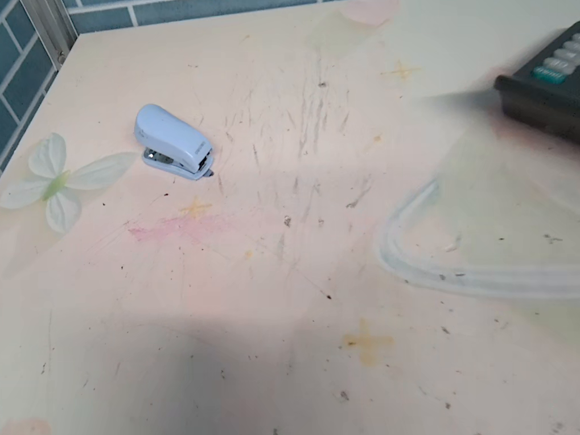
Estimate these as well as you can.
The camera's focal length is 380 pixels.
Q1. Farther one, pixel (463, 223) or pixel (265, 320)?
A. pixel (265, 320) B. pixel (463, 223)
A1. B

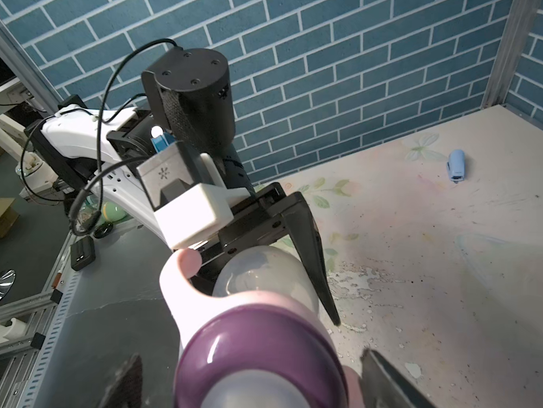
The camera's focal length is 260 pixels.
Q2. Farther one, pixel (201, 221) or pixel (405, 264)?
A. pixel (201, 221) B. pixel (405, 264)
A2. B

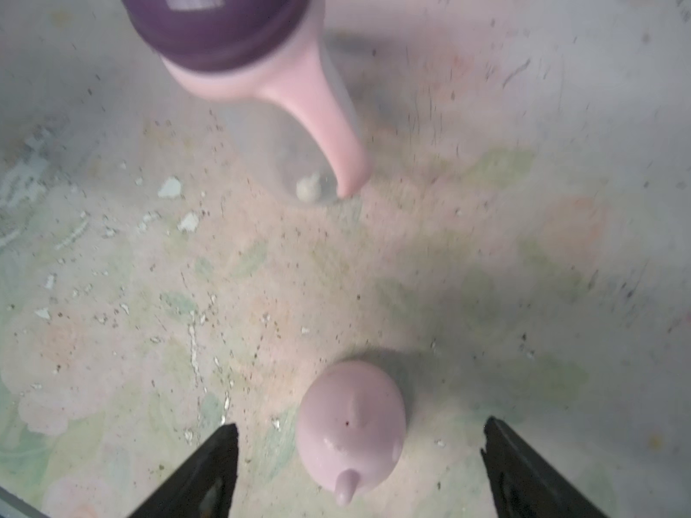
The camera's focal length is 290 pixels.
Q3. Farther one, pixel (179, 208) or pixel (541, 147)?
A. pixel (541, 147) B. pixel (179, 208)
A3. B

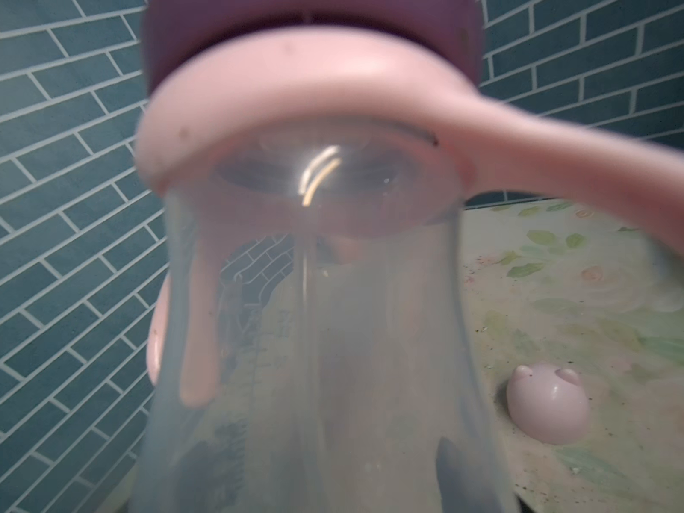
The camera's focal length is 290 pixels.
Q4. Farther one, pixel (69, 34) or pixel (514, 104)?
A. pixel (514, 104) B. pixel (69, 34)
A4. A

